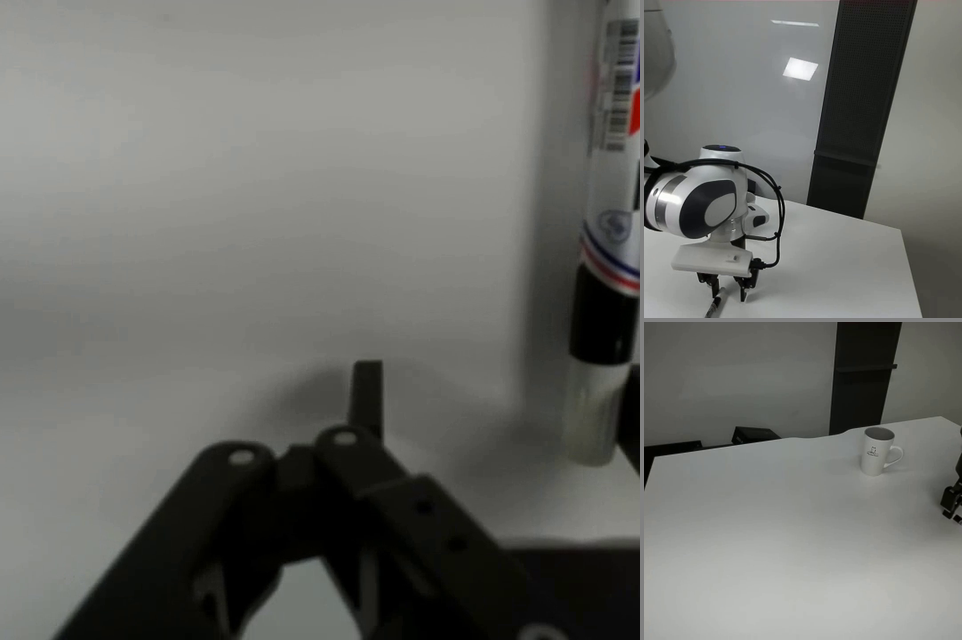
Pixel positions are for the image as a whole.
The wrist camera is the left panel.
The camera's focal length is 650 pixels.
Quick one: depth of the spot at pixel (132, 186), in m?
~0.169m
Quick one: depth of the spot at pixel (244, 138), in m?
~0.160m
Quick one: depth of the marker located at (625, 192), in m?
~0.131m
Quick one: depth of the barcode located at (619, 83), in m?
~0.127m
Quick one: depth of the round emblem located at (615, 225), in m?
~0.134m
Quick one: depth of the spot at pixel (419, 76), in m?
~0.147m
